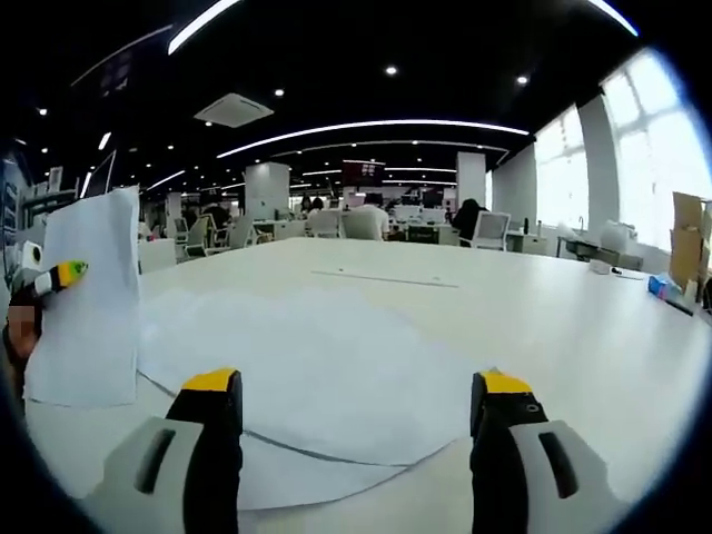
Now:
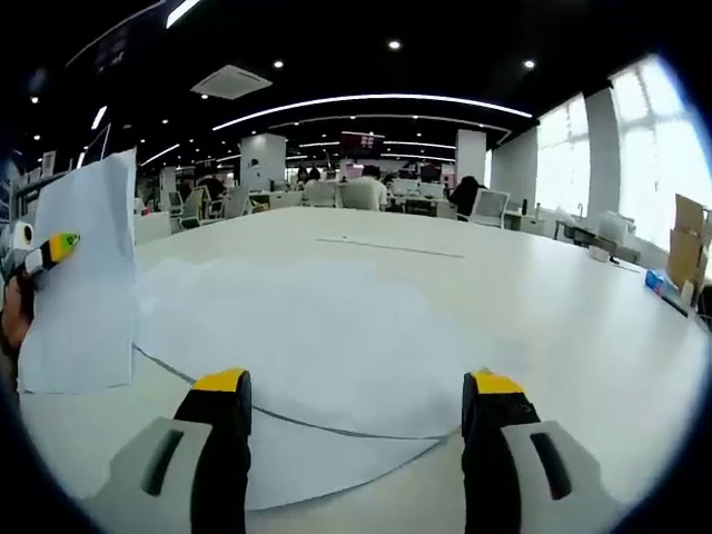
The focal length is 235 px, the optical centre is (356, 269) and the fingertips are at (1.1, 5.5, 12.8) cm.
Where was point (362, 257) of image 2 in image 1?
[357, 291]
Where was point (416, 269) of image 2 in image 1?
[410, 302]
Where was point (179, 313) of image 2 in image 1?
[180, 344]
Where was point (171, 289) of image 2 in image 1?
[174, 318]
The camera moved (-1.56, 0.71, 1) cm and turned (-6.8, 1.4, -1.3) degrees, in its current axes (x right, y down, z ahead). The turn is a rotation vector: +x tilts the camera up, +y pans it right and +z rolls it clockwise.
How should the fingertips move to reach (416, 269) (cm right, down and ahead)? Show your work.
In image 1: (410, 302)
Lens distortion: small
Without the rotation = (410, 302) rotated by (6.8, -1.4, 1.3) degrees = (403, 275)
Shift in x = 403 − 416 = -13 px
Pixels from centre = 403 − 356 = 47 px
Depth = (focal length × move right − pixels from centre × move ahead) ÷ shift = (235 × (-1.56) − 47 × 1) ÷ (-13) = (-366.6 − 47) ÷ (-13) = -413.6 ÷ (-13) = 31.8 cm
Right of the camera ≈ 8.4 cm
Down from the camera ≈ 0.0 cm
Offset = (right, down, depth) − fingertips = (8.4, 0.0, 31.8) − (1.1, 5.5, 12.8) = (7.3, -5.5, 19.0) cm
Between the fingers? no
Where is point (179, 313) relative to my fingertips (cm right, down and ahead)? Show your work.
In image 1: (180, 344)
Lens distortion: too large to triangulate
Depth ≈ 18.1 cm
Right of the camera ≈ -17.5 cm
Down from the camera ≈ 4.3 cm
Offset = (right, down, depth) − fingertips = (-17.5, 4.3, 18.1) − (1.1, 5.5, 12.8) = (-18.6, -1.2, 5.3) cm
Between the fingers? no
